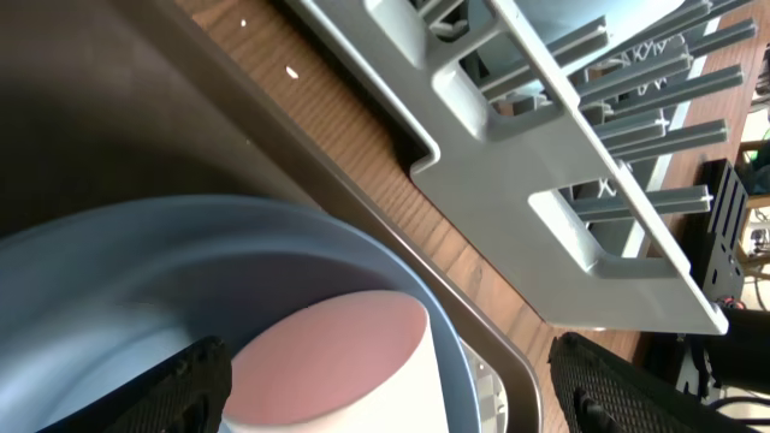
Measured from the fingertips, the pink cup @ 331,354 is 0.046 metres away.
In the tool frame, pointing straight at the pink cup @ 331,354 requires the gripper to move down.
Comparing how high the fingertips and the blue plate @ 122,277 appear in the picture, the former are lower.
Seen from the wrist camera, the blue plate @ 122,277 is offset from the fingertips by 0.086 metres to the left.
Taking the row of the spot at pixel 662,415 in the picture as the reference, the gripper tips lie above it.
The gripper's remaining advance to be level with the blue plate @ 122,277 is 0.034 metres.
